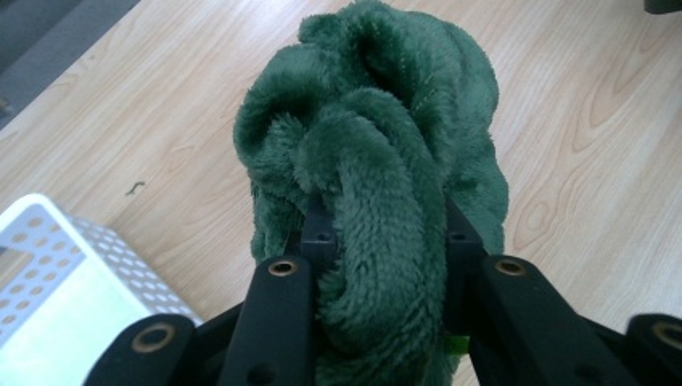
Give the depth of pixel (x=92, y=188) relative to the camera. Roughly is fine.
13in
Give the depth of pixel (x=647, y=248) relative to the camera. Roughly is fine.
10in
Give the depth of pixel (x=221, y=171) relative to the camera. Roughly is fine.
12in
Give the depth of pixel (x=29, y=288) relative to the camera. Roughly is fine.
11in
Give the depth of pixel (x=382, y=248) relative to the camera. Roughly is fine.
3in
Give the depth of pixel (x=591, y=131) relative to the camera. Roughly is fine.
11in
